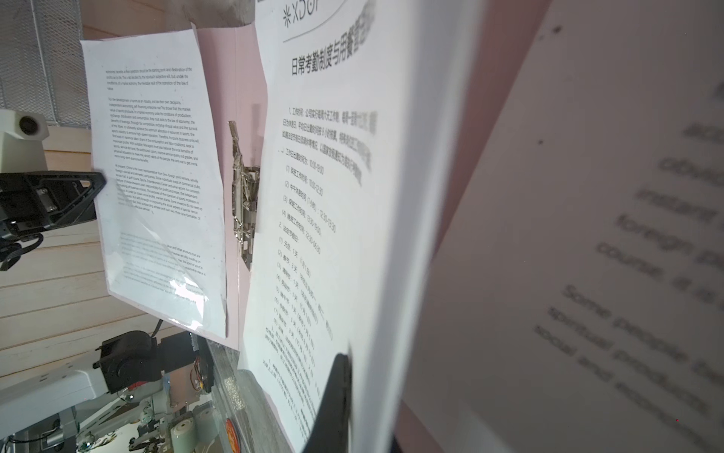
How far away does point x=222, y=82 sit from the point where this was shot? Reply in plain English.
=> In camera coordinates, point x=222, y=82 has a depth of 220 mm.
Estimate how far from the lens point x=510, y=173 is. Reply in plain English.
=> From the viewpoint of this photo, point x=510, y=173 is 75 mm away.
Which is at a greater distance from the camera, point x=291, y=185 or point x=265, y=254? Reply in plain English.
=> As for point x=291, y=185 and point x=265, y=254, the farther away is point x=265, y=254.
How far is point x=222, y=82 to point x=235, y=91? Reply in plain English.
=> Measured point to point, point x=222, y=82 and point x=235, y=91 are 17 mm apart.
